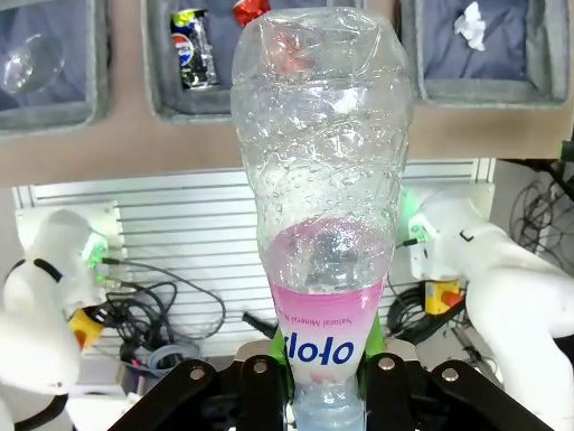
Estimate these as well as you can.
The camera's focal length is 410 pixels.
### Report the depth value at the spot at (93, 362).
90.5cm

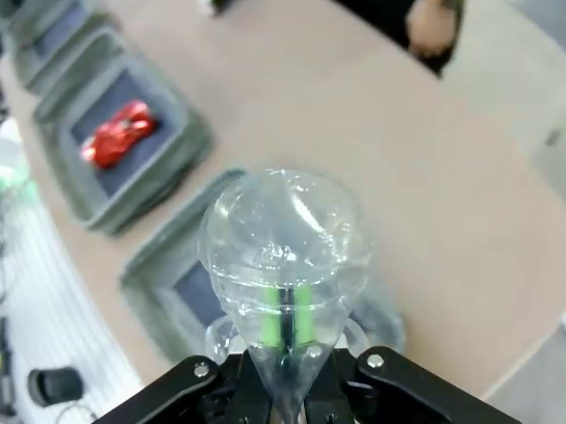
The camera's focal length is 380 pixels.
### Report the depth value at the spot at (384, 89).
48.9cm

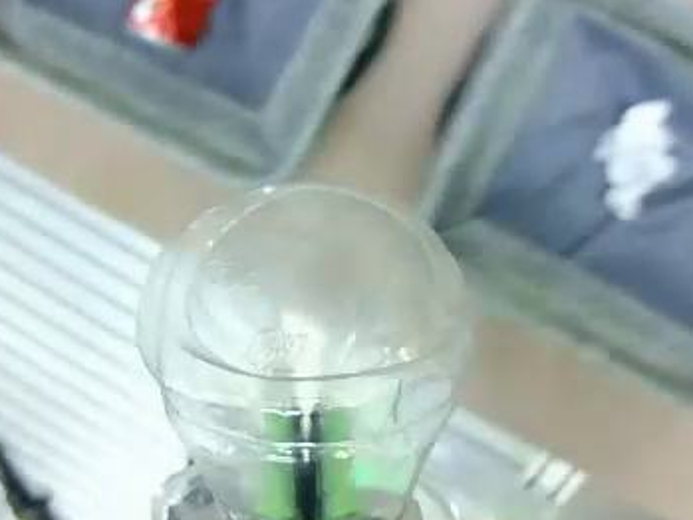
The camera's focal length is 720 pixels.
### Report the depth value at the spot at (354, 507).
9.9cm

